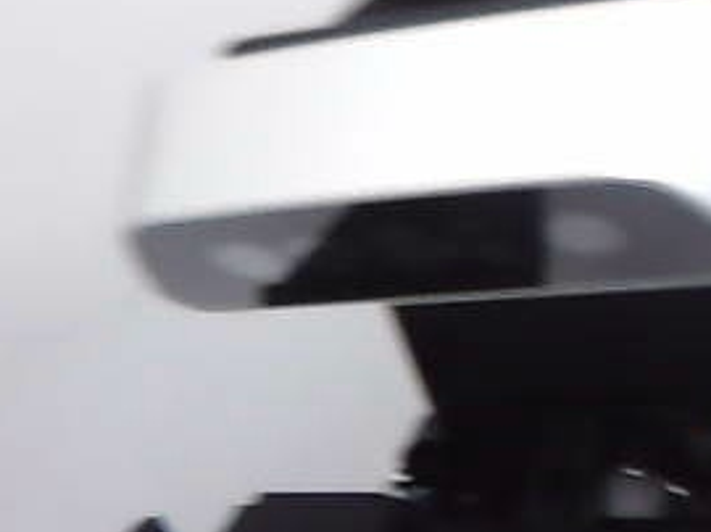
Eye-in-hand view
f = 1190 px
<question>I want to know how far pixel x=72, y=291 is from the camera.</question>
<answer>966 millimetres.</answer>
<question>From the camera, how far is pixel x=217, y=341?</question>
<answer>1159 millimetres.</answer>
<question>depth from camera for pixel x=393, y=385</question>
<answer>1536 millimetres.</answer>
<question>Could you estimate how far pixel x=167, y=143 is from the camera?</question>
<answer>138 millimetres.</answer>
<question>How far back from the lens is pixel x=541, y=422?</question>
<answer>177 millimetres.</answer>
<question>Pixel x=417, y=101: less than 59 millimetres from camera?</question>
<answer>No.</answer>
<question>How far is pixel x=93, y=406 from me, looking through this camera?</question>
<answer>1038 millimetres.</answer>
